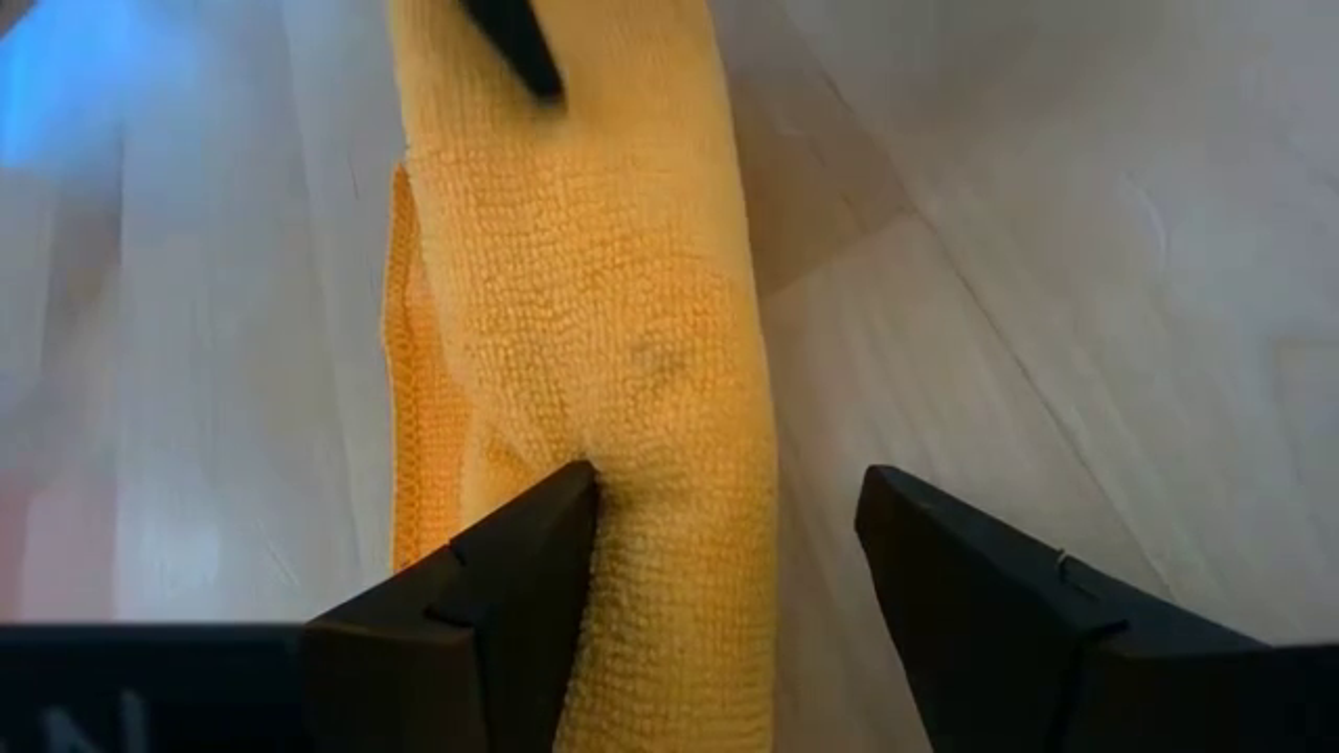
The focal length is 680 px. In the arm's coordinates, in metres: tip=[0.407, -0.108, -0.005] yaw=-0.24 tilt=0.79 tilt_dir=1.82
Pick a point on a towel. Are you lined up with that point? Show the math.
Towel: at (574, 335)
Going straight down, the gripper lands at: (738, 501)
Error right in the image: about -0.019 m
Error up in the image: about 0.025 m
Image right, in the arm's axes = (cos(yaw), sin(yaw)) = (cos(-0.24), sin(-0.24)) = (0.971, -0.238)
Image up, in the arm's axes = (-sin(yaw), cos(yaw)) = (0.238, 0.971)
Move = error right * image right + error up * image up = -0.019 * (0.971, -0.238) + 0.025 * (0.238, 0.971) = (-0.012, 0.029) m
New position = tip + move = (0.407, -0.108) + (-0.012, 0.029) = (0.395, -0.079) m
Distance to move = sqrt((-0.012)^2 + 0.029^2) = 0.031 m
Lined up (within 0.02 m)? 0.031 >= 0.02, so no
